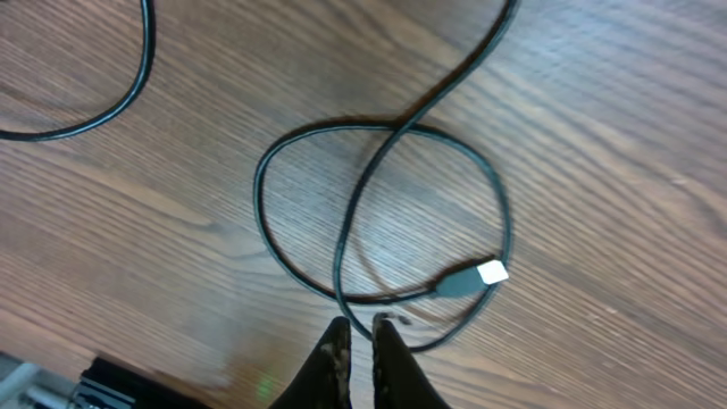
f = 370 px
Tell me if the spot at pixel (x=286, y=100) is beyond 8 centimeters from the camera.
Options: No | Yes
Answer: Yes
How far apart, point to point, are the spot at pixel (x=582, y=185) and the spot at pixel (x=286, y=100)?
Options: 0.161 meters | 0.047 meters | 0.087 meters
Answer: 0.161 meters
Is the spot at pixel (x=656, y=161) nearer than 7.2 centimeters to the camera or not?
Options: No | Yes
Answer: No
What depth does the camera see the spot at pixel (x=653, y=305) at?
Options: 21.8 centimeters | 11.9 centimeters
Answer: 21.8 centimeters
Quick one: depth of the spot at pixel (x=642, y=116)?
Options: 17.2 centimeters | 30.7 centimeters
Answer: 17.2 centimeters
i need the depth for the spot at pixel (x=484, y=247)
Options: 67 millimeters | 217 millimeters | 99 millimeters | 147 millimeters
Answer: 217 millimeters
